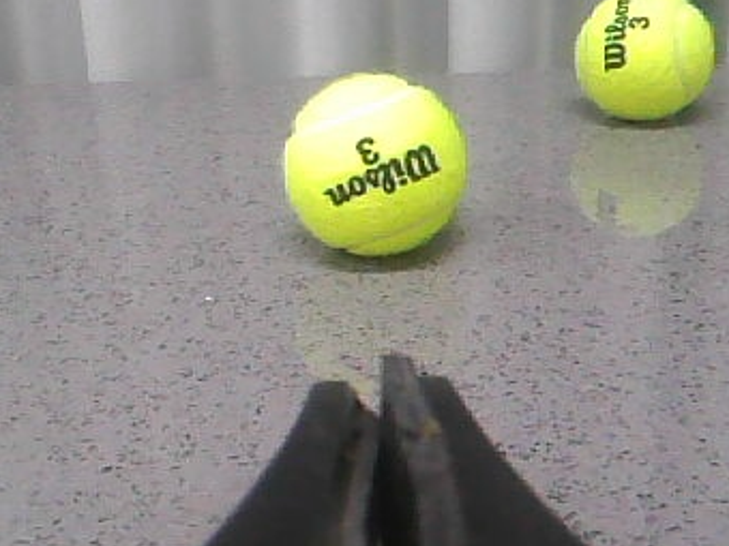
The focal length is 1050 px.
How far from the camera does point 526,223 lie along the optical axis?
419 mm

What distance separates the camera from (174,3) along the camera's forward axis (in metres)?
0.650

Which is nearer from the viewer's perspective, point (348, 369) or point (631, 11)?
point (348, 369)

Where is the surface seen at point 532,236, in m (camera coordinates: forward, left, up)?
(0.405, -0.065, 0.014)

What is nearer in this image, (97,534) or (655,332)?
(97,534)

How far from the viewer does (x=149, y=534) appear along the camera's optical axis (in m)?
0.254

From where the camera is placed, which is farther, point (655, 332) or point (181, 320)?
point (181, 320)

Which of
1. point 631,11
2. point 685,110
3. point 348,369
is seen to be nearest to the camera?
point 348,369

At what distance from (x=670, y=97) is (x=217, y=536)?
18.39 inches

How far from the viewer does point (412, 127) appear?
36.4 cm

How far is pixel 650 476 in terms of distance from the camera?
0.265 metres

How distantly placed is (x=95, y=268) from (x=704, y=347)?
220mm

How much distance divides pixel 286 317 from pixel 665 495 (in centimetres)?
14.3

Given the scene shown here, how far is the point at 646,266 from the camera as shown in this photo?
1.233 ft

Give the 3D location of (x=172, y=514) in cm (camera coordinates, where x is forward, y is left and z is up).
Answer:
(26.0, 4.6, -5.8)

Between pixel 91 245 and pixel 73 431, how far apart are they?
0.454 feet

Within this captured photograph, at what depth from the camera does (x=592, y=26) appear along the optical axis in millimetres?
525

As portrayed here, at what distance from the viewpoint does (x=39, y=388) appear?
31.9 centimetres

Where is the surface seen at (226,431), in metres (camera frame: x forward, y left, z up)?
(0.292, 0.038, -0.043)

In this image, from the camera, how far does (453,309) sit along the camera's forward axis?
35.2cm

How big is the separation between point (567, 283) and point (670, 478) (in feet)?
0.371

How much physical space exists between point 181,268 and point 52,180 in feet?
0.437

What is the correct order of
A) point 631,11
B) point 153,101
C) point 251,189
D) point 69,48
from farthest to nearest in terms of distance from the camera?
point 69,48 > point 153,101 > point 631,11 > point 251,189
